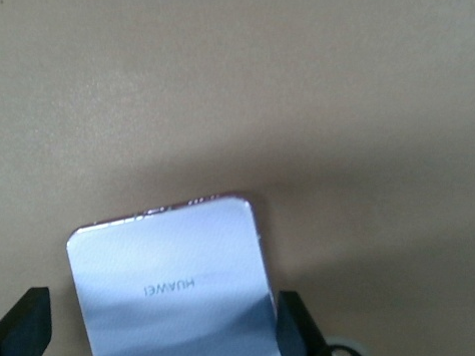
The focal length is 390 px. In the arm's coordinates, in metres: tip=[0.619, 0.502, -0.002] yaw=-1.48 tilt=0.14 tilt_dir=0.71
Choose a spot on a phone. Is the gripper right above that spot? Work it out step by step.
Phone: at (176, 303)
Going straight down, the gripper lands at: (168, 300)
Gap right in the picture ~ 0.005 m
Gap up in the picture ~ 0.003 m
Picture right, in the arm's axes = (cos(yaw), sin(yaw)) = (cos(-1.48), sin(-1.48)) = (0.091, -0.996)
Picture up, in the arm's axes = (-sin(yaw), cos(yaw)) = (0.996, 0.091)
Move = gap right * picture right + gap up * picture up = 0.005 * (0.091, -0.996) + 0.003 * (0.996, 0.091) = (0.003, -0.005) m
Goal = tip + move = (0.619, 0.502) + (0.003, -0.005) = (0.622, 0.497) m
Distance to move = sqrt(0.003**2 + (-0.005)**2) = 0.006 m
Lined up (within 0.02 m)? 0.006 < 0.02, so yes
